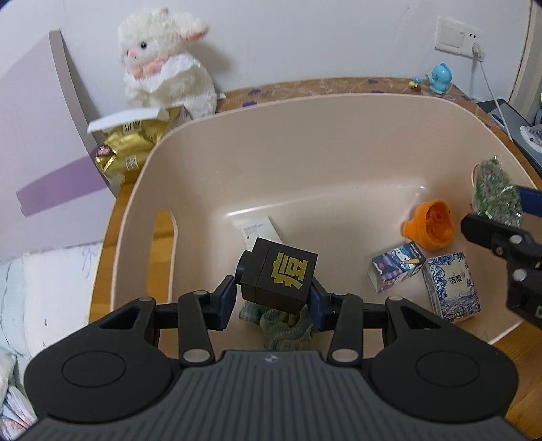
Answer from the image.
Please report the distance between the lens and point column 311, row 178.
~260 millimetres
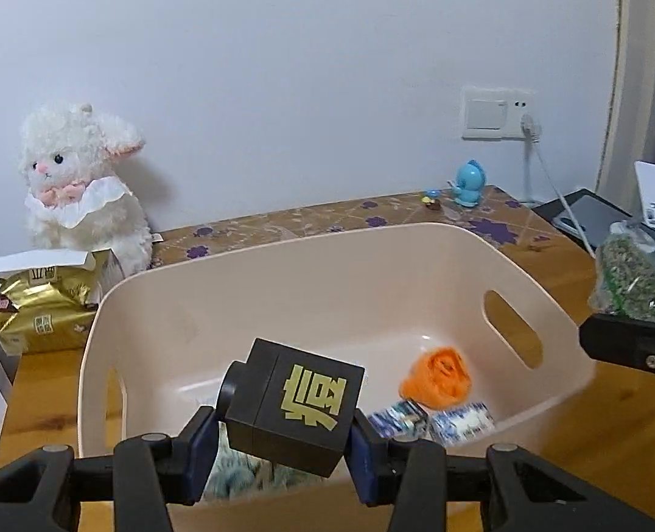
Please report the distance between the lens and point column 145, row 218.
~612 millimetres
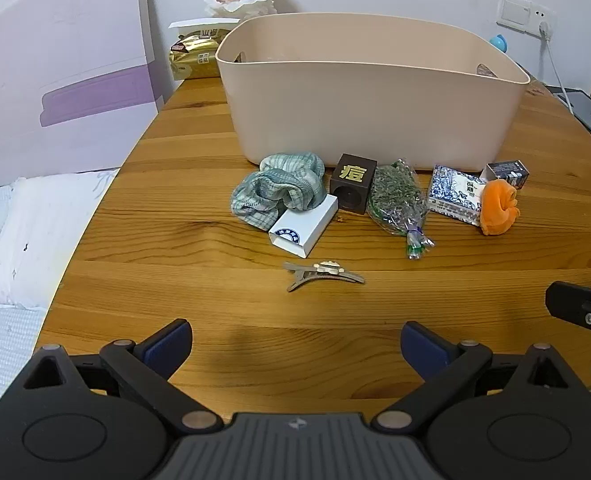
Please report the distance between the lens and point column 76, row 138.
~704 millimetres
